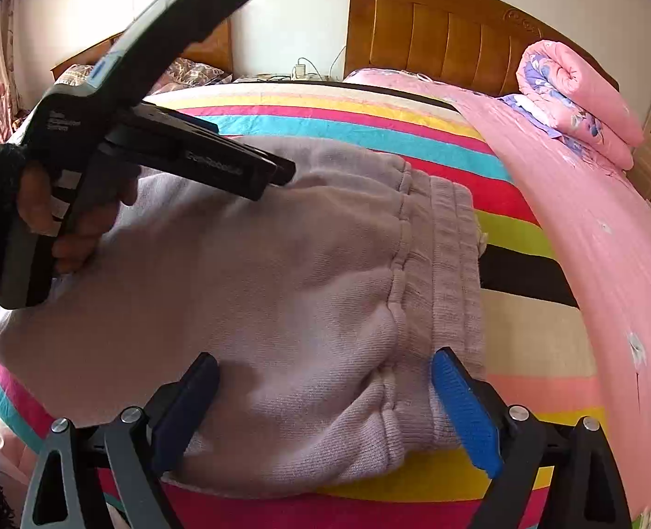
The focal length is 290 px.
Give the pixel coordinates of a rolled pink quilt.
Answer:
(576, 98)

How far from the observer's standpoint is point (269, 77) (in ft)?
3.96

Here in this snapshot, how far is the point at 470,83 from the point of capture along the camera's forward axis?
1.05m

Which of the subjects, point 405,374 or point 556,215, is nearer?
point 405,374

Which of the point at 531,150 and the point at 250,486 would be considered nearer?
the point at 250,486

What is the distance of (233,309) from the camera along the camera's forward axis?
12.1 cm

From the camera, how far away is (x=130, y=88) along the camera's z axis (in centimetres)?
8.4

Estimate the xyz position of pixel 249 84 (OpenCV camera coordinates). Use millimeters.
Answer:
(-133, -319, 420)

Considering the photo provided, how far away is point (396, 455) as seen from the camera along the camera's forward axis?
7.7cm

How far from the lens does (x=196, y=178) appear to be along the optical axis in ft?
0.37

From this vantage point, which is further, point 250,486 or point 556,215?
point 556,215

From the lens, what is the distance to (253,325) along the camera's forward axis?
117 mm

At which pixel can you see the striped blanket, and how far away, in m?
(520, 293), 0.161 m

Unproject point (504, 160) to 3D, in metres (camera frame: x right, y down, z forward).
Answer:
(0.402, -0.240, 0.522)

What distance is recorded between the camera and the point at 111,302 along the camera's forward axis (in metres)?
0.12

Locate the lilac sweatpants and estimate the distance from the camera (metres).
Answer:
(278, 288), 0.127 metres

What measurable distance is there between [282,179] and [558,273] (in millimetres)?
223

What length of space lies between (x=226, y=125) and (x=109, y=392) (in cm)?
30.0

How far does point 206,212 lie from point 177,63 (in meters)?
1.52

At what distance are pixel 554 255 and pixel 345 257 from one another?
0.20 metres
